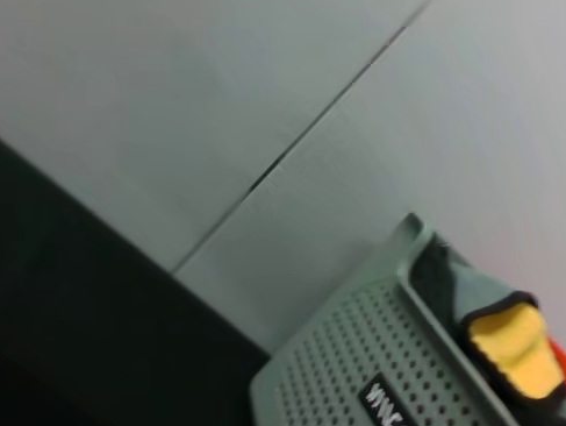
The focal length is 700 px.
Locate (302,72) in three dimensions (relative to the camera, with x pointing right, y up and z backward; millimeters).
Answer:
(17, 118, -597)

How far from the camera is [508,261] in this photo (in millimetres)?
659

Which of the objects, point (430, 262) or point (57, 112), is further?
point (57, 112)

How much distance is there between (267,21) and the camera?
1.911ft

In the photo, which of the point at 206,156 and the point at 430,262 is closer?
the point at 430,262

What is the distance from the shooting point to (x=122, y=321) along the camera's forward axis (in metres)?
0.49

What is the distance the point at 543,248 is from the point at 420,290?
251 mm

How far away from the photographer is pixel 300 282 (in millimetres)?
650

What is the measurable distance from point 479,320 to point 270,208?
244 millimetres

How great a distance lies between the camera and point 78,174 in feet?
1.99

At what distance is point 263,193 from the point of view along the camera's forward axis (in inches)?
24.57

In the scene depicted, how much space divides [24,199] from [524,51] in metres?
0.42

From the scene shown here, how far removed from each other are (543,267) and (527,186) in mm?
82

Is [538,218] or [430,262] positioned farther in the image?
[538,218]

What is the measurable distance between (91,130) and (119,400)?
0.875 feet

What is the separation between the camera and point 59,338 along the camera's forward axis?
1.374 feet

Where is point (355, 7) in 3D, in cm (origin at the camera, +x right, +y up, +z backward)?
(5.9, 16.8, -58.4)

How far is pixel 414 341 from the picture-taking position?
427 millimetres

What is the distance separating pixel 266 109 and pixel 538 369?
29.9 centimetres

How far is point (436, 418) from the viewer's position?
15.00 inches

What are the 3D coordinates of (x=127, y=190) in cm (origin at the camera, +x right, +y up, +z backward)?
(-13.5, 2.0, -61.4)
